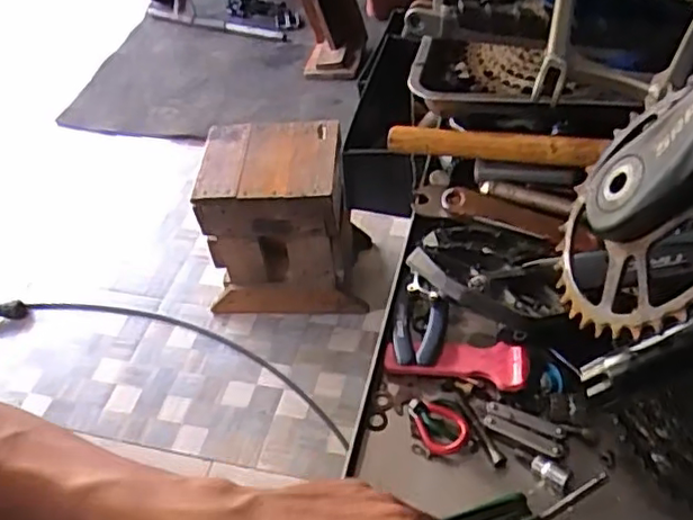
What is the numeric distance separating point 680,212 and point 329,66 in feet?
6.816

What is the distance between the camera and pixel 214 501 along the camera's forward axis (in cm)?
30.2

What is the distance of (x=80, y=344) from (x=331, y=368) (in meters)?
0.636

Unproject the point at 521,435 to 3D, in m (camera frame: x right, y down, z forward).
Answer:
(0.135, 0.135, 0.533)

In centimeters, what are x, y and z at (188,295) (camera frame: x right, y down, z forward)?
(-41.0, 9.2, 179.6)

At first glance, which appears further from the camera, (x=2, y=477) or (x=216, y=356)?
(x=216, y=356)

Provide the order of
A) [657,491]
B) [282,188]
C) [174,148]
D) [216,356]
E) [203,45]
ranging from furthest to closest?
1. [203,45]
2. [174,148]
3. [216,356]
4. [282,188]
5. [657,491]

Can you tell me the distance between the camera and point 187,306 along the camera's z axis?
174.1 centimetres

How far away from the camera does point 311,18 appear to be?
2.380 meters

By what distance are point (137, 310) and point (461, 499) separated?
4.600 feet

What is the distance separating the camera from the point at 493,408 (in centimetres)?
55.0

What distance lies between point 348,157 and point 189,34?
1855mm

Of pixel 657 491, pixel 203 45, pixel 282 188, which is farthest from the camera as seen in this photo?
pixel 203 45

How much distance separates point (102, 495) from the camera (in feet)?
1.000

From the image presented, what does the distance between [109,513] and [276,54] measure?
2.269 metres

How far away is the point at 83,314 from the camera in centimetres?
175.3

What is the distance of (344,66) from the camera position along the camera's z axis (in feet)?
7.457

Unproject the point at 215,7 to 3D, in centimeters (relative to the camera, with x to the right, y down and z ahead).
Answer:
(-49.9, -96.2, 263.8)

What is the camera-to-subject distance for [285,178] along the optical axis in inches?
55.35

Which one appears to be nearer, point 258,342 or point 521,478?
point 521,478

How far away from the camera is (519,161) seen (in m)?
0.686

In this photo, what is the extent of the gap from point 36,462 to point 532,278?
1.243 ft

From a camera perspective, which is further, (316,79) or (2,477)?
(316,79)
